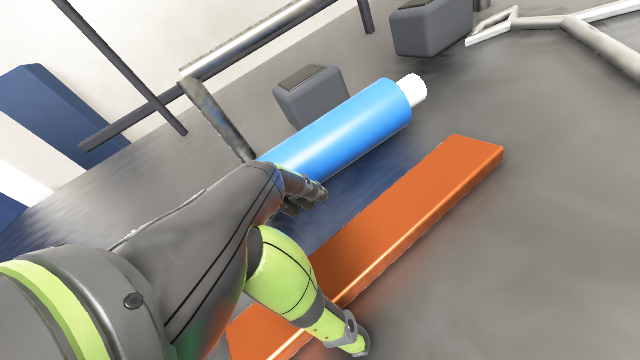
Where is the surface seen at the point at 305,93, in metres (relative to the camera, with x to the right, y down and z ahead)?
(-0.022, -0.128, 0.345)

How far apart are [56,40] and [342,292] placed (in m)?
3.75

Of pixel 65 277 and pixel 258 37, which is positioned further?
pixel 258 37

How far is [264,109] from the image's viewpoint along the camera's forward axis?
0.60m

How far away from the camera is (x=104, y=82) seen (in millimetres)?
2625

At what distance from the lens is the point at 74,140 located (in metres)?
2.49

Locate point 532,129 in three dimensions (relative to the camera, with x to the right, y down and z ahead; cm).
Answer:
(20.3, -4.8, 22.2)

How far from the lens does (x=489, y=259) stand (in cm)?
16.2

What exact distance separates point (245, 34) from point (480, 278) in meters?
0.39

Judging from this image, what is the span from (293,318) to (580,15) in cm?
47.4

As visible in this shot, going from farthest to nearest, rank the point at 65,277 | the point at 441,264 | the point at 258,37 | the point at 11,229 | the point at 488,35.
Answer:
the point at 11,229, the point at 488,35, the point at 258,37, the point at 441,264, the point at 65,277

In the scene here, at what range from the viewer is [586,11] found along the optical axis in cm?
29.1

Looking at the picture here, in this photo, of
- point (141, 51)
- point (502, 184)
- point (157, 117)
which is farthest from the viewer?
point (157, 117)

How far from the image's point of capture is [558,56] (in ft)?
0.91

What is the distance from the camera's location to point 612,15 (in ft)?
0.93

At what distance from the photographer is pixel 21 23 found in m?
2.20

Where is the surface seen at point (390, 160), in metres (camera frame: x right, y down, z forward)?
(0.083, -0.023, 0.273)

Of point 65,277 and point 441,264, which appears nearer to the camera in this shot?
point 65,277

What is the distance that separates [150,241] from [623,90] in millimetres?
369

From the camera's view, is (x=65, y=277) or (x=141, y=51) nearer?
(x=65, y=277)

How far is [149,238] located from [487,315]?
0.18 metres

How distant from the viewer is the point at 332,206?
26.0cm

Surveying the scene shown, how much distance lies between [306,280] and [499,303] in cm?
12.7
